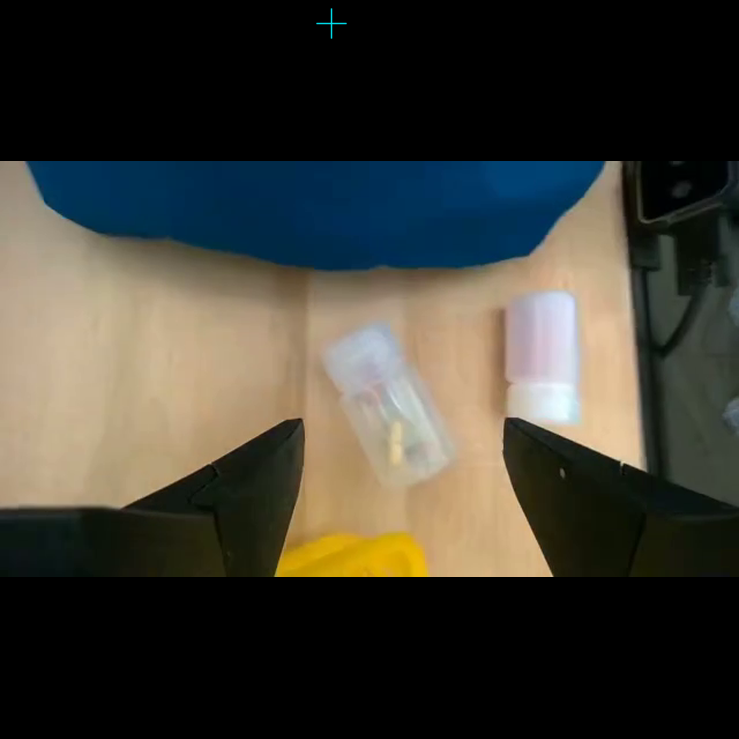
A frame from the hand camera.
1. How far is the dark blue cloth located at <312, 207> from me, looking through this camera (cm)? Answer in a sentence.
The dark blue cloth located at <312, 207> is at a depth of 11.8 cm.
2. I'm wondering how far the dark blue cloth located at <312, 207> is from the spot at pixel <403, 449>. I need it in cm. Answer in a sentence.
As the crow flies, the spot at pixel <403, 449> to the dark blue cloth located at <312, 207> is 8.9 cm.
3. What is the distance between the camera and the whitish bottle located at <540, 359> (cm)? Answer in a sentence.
The camera depth at the whitish bottle located at <540, 359> is 16.2 cm.
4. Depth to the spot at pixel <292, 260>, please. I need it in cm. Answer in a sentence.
Measured from the camera, the spot at pixel <292, 260> is 13.8 cm away.
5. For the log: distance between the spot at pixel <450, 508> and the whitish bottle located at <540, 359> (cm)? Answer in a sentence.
The real-world distance between the spot at pixel <450, 508> and the whitish bottle located at <540, 359> is approximately 7.8 cm.
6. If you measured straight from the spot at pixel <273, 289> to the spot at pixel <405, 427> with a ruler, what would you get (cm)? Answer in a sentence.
The straight-line distance between the spot at pixel <273, 289> and the spot at pixel <405, 427> is 8.0 cm.
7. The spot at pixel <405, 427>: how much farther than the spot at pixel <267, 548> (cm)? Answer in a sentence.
The depth of the spot at pixel <405, 427> exceeds that of the spot at pixel <267, 548> by 6.2 cm.
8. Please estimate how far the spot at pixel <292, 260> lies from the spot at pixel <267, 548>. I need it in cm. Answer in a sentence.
The actual distance between the spot at pixel <292, 260> and the spot at pixel <267, 548> is close to 9.9 cm.
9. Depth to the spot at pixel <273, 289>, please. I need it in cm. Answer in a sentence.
The camera sees the spot at pixel <273, 289> at a depth of 15.8 cm.
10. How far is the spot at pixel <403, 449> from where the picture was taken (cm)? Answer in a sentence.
Relative to the camera, the spot at pixel <403, 449> sits at a depth of 14.0 cm.
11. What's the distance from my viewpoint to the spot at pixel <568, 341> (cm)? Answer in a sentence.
The spot at pixel <568, 341> is at a depth of 16.4 cm.
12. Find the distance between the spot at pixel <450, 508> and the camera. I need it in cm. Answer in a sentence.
The spot at pixel <450, 508> has a depth from the camera of 17.1 cm.
